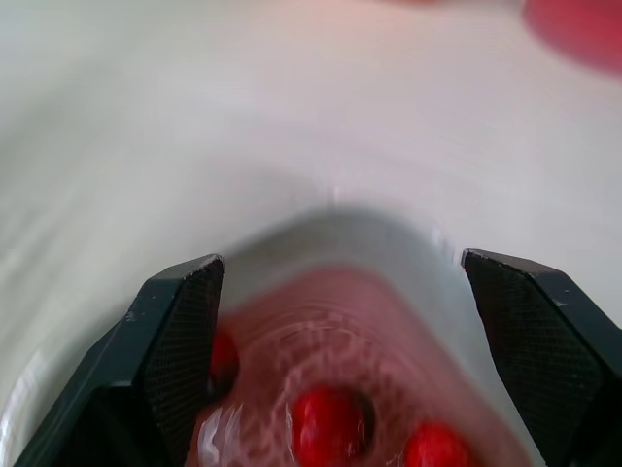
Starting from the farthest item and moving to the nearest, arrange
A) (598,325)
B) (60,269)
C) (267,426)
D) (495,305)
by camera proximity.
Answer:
1. (60,269)
2. (267,426)
3. (495,305)
4. (598,325)

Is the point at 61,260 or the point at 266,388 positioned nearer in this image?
the point at 266,388

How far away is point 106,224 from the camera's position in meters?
0.21

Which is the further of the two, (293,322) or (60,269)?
(60,269)

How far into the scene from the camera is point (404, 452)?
0.14 m

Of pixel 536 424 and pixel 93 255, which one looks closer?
pixel 536 424

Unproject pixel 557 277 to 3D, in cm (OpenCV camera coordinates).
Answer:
(4.8, 0.9, 7.3)

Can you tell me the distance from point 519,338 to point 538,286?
0.01 m

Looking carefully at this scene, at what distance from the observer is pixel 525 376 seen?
0.239ft

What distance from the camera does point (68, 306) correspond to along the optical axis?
0.19 metres

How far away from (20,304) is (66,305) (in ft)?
0.07

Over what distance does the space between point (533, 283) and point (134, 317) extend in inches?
2.88

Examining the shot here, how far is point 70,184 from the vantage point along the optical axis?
0.22m

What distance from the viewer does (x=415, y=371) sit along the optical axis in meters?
0.15

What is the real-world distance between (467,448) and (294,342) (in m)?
0.07

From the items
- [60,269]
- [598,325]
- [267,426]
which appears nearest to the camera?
[598,325]

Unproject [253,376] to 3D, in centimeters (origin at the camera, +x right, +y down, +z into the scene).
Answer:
(-2.3, 5.7, 15.2)

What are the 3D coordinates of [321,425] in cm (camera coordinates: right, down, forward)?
(0.4, 6.6, 13.0)

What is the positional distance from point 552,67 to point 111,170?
347 millimetres

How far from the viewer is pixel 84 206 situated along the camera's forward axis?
8.54 inches

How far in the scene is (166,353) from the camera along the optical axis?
0.06 m

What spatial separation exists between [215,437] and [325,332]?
0.190 feet

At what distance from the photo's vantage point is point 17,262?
19.8cm
